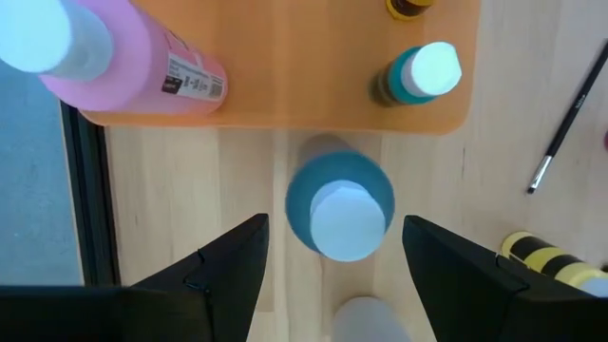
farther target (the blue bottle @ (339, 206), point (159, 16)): point (159, 16)
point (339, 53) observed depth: 25.4 centimetres
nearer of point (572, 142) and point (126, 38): point (126, 38)
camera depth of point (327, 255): 11.2 centimetres
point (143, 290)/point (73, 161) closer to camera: point (143, 290)
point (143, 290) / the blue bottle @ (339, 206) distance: 7.6 centimetres
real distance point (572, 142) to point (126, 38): 33.9 centimetres
